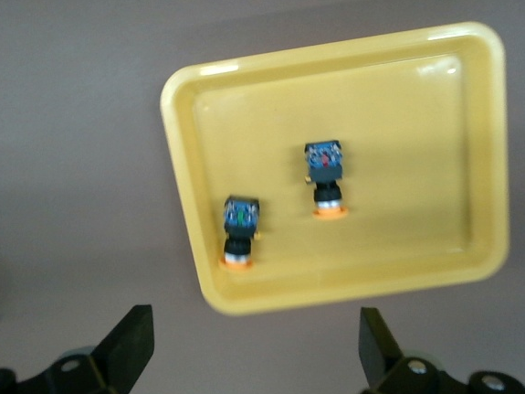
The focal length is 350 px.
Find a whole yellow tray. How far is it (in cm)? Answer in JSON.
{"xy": [207, 102], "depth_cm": 37.3}
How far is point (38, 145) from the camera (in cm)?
38.3
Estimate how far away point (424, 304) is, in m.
0.42
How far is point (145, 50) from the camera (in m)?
0.36
